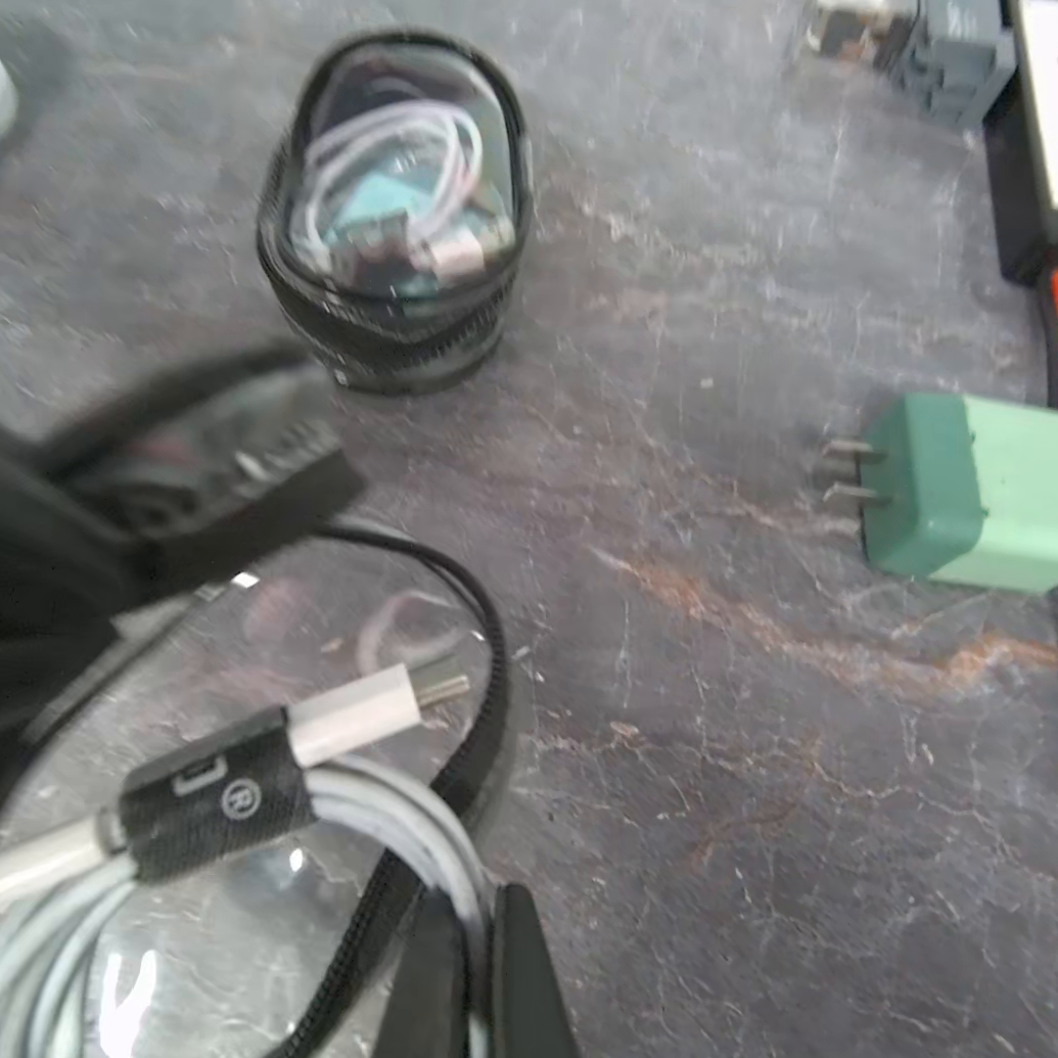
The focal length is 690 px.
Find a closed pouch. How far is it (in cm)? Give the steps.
Position in the image: (398, 211)
Edges: (348, 389), (443, 36)
Apparent span = sqrt((443 - 348)^2 + (389 - 36)^2) = 366 px
True span: about 10.9 cm
Distance from the camera = focal length * true span / apparent span = 690 * 10.9 / 366 = 20.5 cm
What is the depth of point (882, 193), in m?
0.241
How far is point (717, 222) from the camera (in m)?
0.237
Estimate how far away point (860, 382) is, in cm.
21.1
